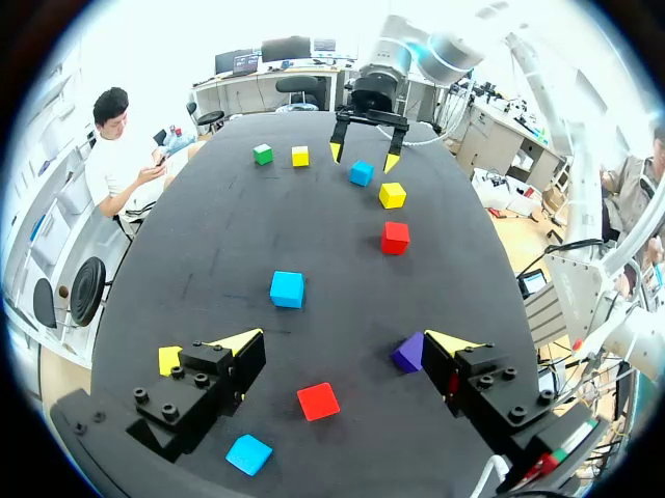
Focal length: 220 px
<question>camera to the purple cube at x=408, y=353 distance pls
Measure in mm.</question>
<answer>186</answer>
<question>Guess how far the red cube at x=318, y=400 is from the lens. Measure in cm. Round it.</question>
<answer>16</answer>
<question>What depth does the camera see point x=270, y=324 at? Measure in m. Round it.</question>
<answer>0.22</answer>
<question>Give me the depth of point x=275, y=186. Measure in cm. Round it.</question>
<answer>36</answer>
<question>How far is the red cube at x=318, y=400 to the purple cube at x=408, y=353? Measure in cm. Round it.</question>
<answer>9</answer>
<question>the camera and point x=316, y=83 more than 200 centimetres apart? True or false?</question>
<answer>false</answer>
